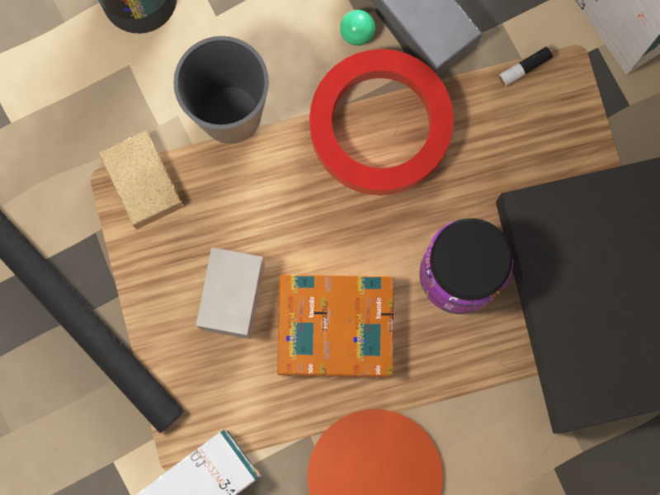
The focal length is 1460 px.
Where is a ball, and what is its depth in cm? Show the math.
Location: (357, 27)
Endpoints: (357, 10), (357, 45)
Apparent span = 45 - 10 = 35 px
Physical span: about 2.7 cm
Depth = focal length * physical span / apparent span = 1460 * 2.7 / 35 = 112.6 cm
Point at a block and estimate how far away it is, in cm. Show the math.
Location: (230, 293)
Endpoints: (223, 333), (238, 252)
Apparent span = sqrt((238 - 223)^2 + (333 - 252)^2) = 82 px
Physical span: about 6.1 cm
Depth = focal length * physical span / apparent span = 1460 * 6.1 / 82 = 108.6 cm
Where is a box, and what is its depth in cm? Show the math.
Location: (336, 326)
Endpoints: (278, 324), (392, 327)
Apparent span = sqrt((392 - 278)^2 + (327 - 324)^2) = 114 px
Physical span: about 8.5 cm
Depth = focal length * physical span / apparent span = 1460 * 8.5 / 114 = 108.9 cm
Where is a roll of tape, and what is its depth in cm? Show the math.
Location: (403, 74)
Endpoints: (360, 191), (400, 52)
Apparent span = sqrt((400 - 360)^2 + (191 - 52)^2) = 145 px
Physical span: about 11.2 cm
Depth = focal length * physical span / apparent span = 1460 * 11.2 / 145 = 112.8 cm
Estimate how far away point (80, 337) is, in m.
1.092
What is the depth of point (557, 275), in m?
1.079
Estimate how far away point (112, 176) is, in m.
1.107
